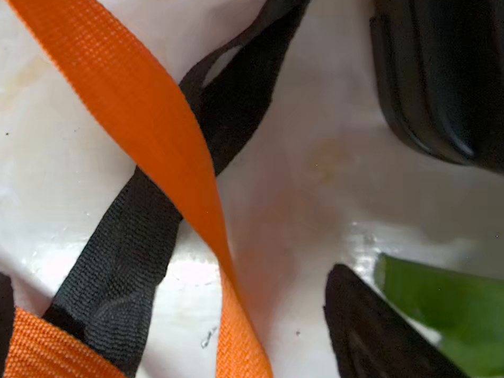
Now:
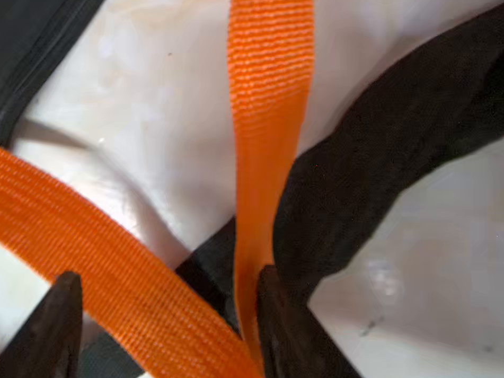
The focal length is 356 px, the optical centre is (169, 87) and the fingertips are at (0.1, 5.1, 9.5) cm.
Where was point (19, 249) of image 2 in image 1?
out of view
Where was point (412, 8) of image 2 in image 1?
[180, 60]
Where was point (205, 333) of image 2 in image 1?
[63, 360]
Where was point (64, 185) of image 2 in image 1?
out of view
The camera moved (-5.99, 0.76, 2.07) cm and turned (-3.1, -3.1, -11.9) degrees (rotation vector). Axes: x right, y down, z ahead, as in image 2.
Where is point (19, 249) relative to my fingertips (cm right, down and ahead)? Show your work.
Same point in image 1: out of view, so can't triangulate
Depth by eye ~ 11.9 cm
Right of the camera ~ -5.0 cm
Down from the camera ~ 5.0 cm
From the fingertips = (right, down, depth) - fingertips = (-5.0, 5.0, 11.9) - (0.1, 5.1, 9.5) = (-5.1, -0.1, 2.4) cm
Is that point where the fingertips would close? no
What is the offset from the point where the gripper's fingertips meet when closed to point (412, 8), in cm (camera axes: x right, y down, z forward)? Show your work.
Same point in image 1: (180, 60)
Lens distortion: small
With the camera's turn undone = (180, 60) rotated by (3.1, 3.1, 11.9) degrees = (207, 45)
Shift in x = 207 - 412 = -205 px
Pixels from centre = 207 - 169 = 38 px
Depth = (focal length * move right - pixels from centre * move ahead) / shift = (356 * (-5.99) - 38 * 2.07) / (-205) = (-2132.44 - 78.66) / (-205) = -2211.1 / (-205) = 10.8 cm
Right of the camera ~ 7.4 cm
Down from the camera ~ -2.2 cm
From the fingertips = (right, down, depth) - fingertips = (7.4, -2.2, 10.8) - (0.1, 5.1, 9.5) = (7.3, -7.3, 1.3) cm
Is that point where the fingertips would close? no
